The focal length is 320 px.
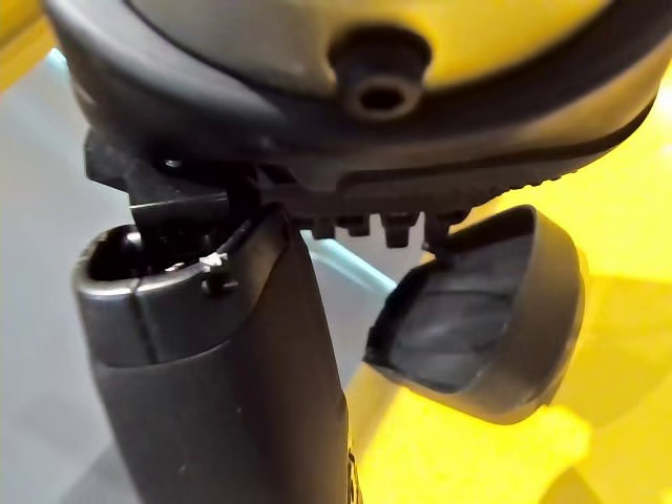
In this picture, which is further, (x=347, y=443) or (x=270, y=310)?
(x=347, y=443)

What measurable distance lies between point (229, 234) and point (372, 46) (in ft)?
0.139

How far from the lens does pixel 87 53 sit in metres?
0.047

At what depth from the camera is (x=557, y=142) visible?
58 mm

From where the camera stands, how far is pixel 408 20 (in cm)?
4.3

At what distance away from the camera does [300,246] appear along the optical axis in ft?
0.252

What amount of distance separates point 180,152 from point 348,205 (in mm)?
41

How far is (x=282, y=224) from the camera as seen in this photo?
71mm

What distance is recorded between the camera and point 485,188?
0.241ft

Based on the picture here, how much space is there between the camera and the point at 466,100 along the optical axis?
0.052 m

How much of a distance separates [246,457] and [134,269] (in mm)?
42

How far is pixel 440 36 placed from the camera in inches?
1.76

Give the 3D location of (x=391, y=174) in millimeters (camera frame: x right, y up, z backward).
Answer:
(10, 17, -67)

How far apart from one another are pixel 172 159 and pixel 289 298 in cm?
3.6

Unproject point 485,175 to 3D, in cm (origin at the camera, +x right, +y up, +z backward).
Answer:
(3.0, 1.7, -6.7)

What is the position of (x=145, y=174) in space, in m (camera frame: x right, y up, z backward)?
(-0.039, 0.016, -0.064)

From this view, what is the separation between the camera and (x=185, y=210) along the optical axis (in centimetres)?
6.3

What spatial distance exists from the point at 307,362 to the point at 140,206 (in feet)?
0.151

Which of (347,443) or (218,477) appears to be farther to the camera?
(347,443)
